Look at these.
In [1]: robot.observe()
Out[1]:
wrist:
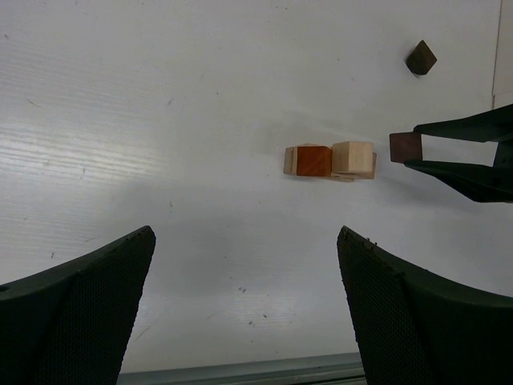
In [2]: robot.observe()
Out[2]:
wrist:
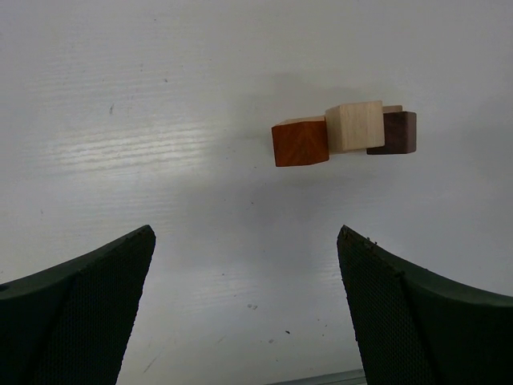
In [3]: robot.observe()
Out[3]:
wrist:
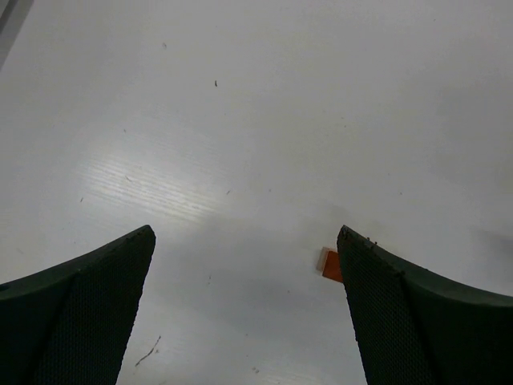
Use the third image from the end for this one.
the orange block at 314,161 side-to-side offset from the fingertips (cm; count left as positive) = -6
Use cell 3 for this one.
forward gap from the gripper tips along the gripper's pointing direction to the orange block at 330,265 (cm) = 8
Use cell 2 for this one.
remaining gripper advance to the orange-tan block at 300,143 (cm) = 8
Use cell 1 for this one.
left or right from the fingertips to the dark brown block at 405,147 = right
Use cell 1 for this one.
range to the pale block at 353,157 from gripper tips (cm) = 19
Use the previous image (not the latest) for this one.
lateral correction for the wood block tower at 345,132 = right
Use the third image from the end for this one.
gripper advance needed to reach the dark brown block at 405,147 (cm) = 15
